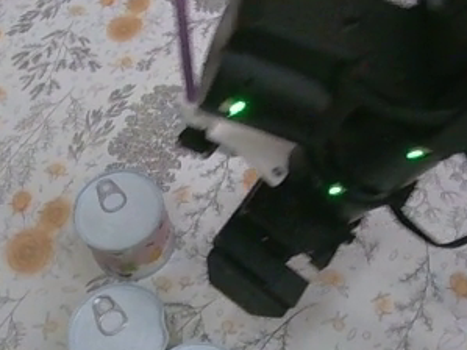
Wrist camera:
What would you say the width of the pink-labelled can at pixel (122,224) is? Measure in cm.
6.9 centimeters

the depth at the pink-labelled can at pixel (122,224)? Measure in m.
0.485 meters

